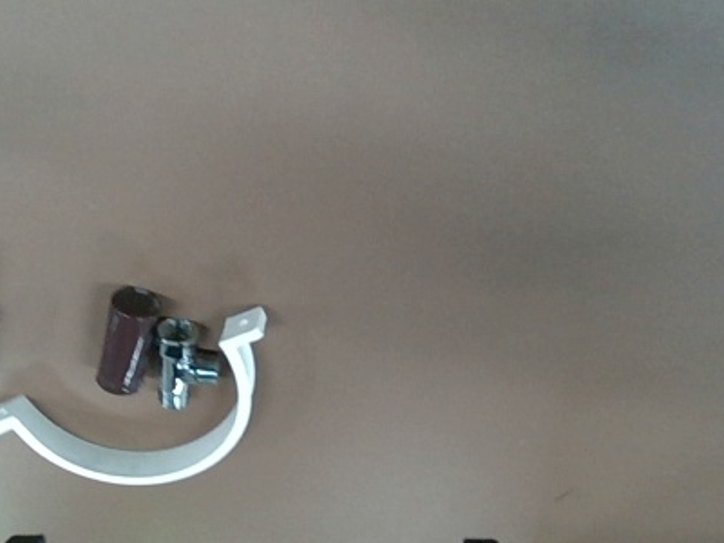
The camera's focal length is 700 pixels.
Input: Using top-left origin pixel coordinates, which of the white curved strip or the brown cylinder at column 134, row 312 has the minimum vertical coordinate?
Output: The brown cylinder.
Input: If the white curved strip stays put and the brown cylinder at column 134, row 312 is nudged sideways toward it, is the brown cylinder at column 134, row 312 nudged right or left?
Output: Left.
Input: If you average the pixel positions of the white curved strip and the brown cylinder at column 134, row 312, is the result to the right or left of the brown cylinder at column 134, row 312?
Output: Left.
